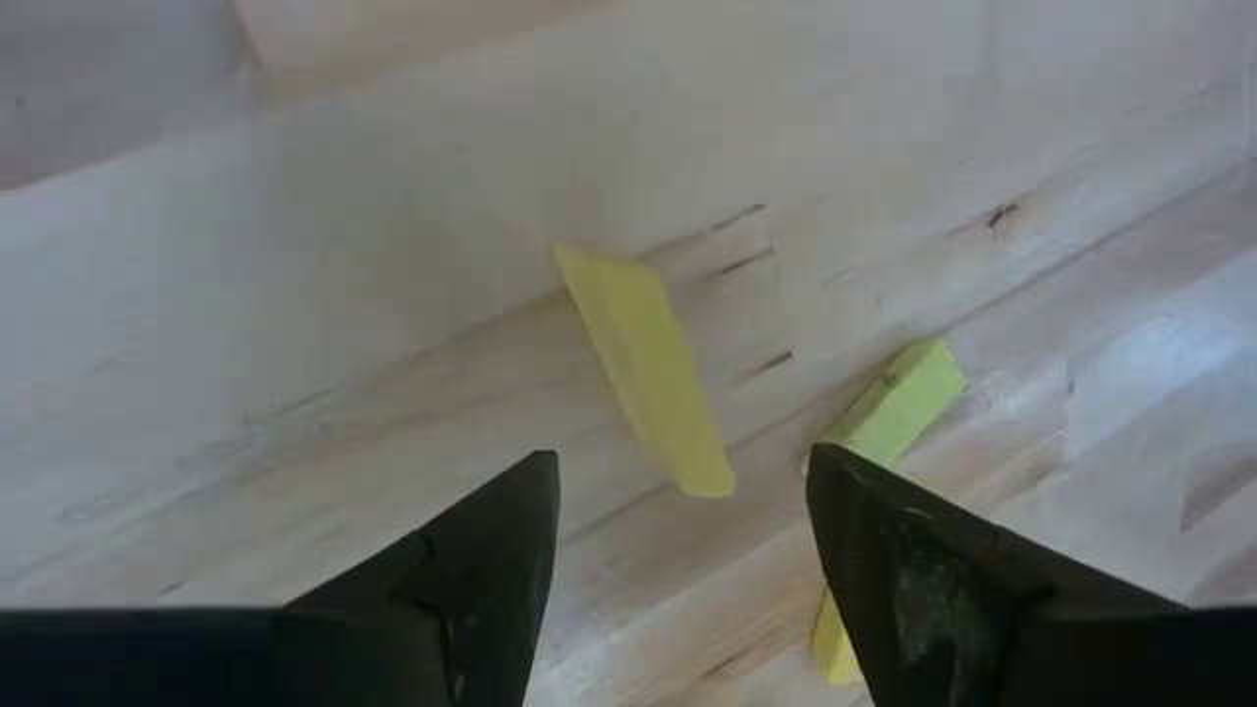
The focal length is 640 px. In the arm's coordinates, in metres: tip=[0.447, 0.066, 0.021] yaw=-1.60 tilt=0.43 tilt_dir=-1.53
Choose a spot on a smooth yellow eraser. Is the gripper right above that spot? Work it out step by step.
Smooth yellow eraser: pixel (617, 291)
Where the gripper would land: (630, 417)
Offset right in the picture ≈ -0.005 m
Offset up in the picture ≈ 0.027 m
Picture right, in the arm's axes = (cos(yaw), sin(yaw)) = (cos(-1.60), sin(-1.60)) = (-0.029, -1.000)
Picture up, in the arm's axes = (-sin(yaw), cos(yaw)) = (1.000, -0.029)
Move = offset right × picture right + offset up × picture up = -0.005 × (-0.029, -1.000) + 0.027 × (1.000, -0.029) = (0.027, 0.004) m
New position = tip + move = (0.447, 0.066) + (0.027, 0.004) = (0.474, 0.070) m
Length of the move = √(0.027² + 0.004²) = 0.027 m
Lined up (within 0.02 m)? 0.027 ≥ 0.02, so no
